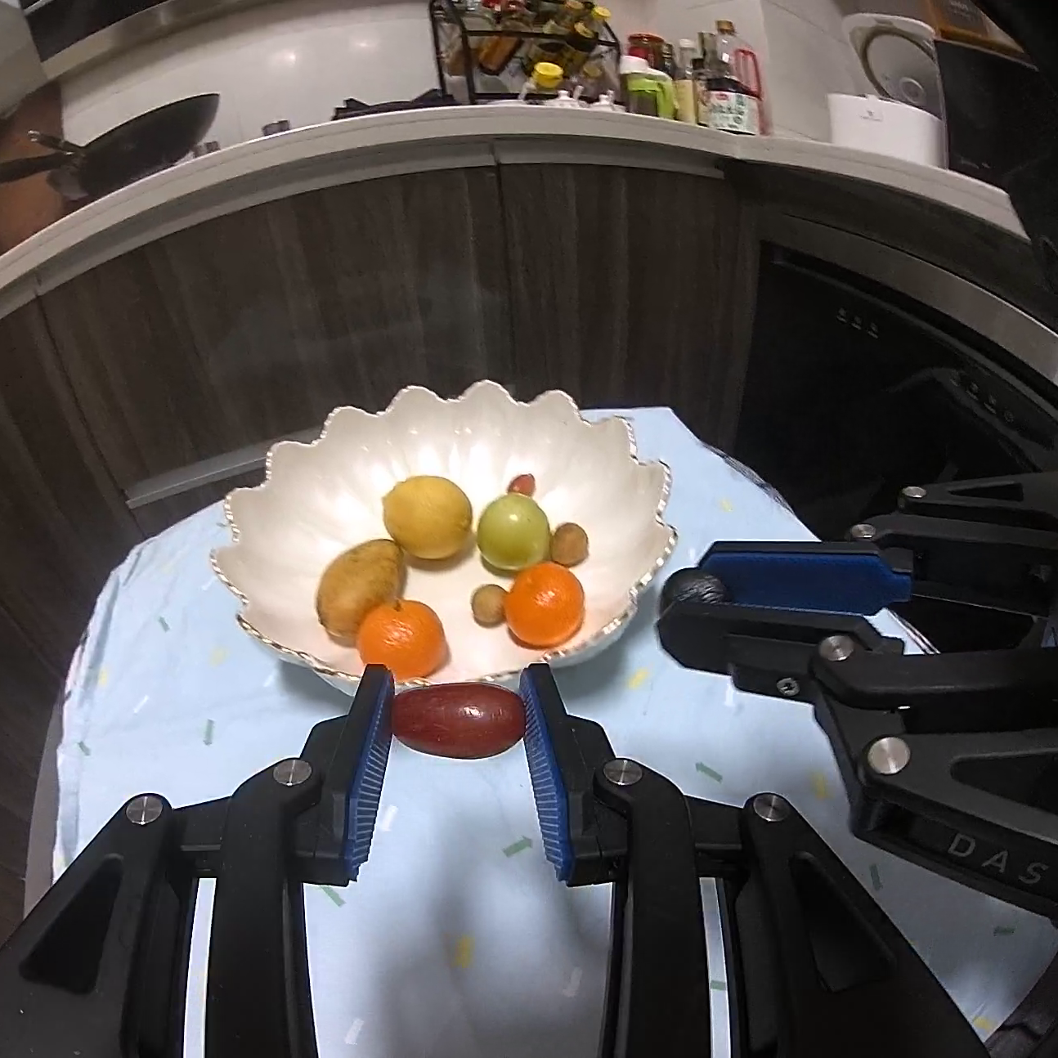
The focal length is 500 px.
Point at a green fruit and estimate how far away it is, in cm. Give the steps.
Location: (513, 531)
Edges: (477, 544), (547, 519)
Size in the image = √((547 - 477)² + (544 - 519)²) = 74 px
Real size ≈ 4.7 cm
Depth = focal length · real size / size in the image = 500 · 4.7 / 74 = 31.8 cm
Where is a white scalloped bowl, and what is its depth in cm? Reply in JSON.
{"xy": [314, 506], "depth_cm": 37.2}
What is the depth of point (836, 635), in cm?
7.6
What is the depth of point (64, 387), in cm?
48.9
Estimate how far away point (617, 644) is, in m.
0.283
